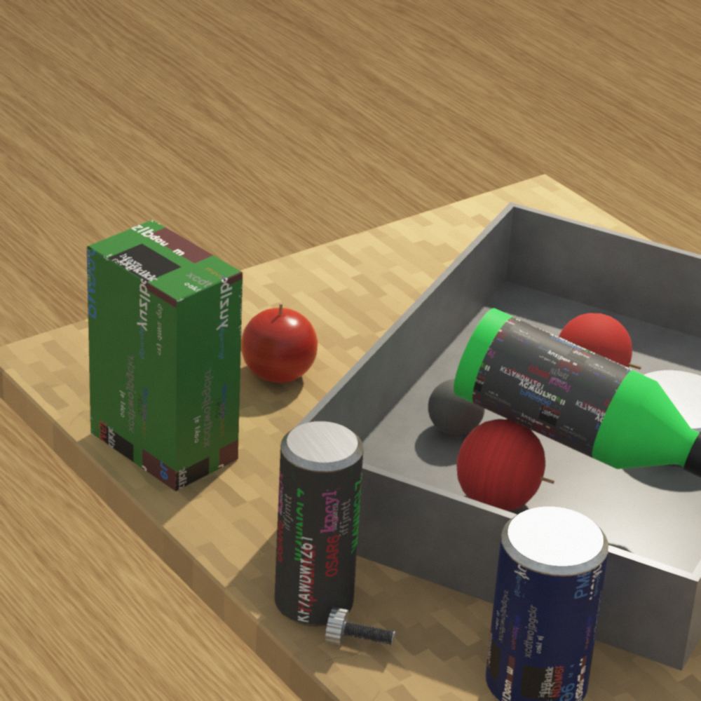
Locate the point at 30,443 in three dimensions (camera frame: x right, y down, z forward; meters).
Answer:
(-0.429, 0.124, 2.781)

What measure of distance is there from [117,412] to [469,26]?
8.571 feet

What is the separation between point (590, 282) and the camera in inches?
67.84

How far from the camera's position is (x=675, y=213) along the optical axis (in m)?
3.414

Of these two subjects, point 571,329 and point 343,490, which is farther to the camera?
point 571,329

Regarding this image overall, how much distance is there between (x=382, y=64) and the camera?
384.3 cm

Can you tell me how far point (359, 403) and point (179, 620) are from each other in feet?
3.383

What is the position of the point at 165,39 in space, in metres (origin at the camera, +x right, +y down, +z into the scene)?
(-0.347, -0.582, 3.886)

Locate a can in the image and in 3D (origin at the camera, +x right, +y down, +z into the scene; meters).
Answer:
(546, 606), at (0.119, 0.156, 1.261)

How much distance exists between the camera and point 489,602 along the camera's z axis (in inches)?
55.36

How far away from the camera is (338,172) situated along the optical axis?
347.6 centimetres

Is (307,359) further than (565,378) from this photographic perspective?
Yes

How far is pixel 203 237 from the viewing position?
326.8 cm

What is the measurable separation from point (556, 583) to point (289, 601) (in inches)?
8.01

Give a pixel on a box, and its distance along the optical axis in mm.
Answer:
[164,352], 1439 mm

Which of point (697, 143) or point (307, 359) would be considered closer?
point (307, 359)

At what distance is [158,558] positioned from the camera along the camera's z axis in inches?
101.96

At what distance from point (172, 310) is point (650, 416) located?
1.095 ft

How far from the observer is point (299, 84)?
3753mm
